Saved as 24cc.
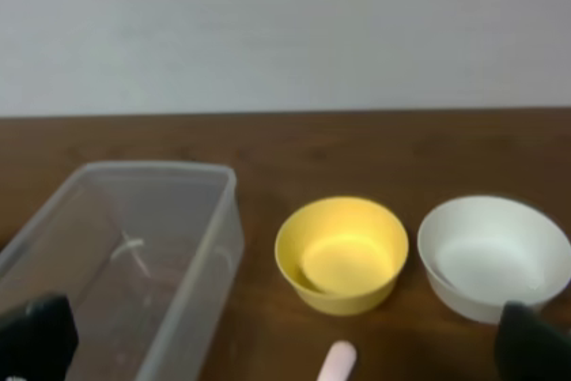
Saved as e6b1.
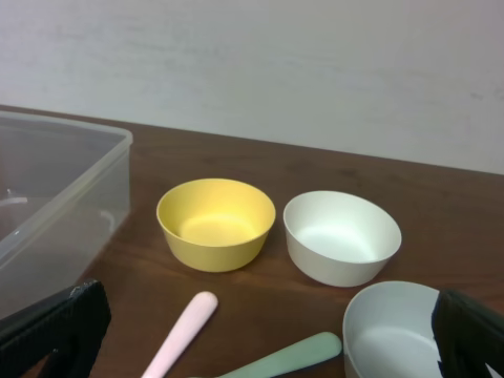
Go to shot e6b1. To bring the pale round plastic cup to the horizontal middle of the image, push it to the left.
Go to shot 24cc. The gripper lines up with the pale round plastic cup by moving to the right.
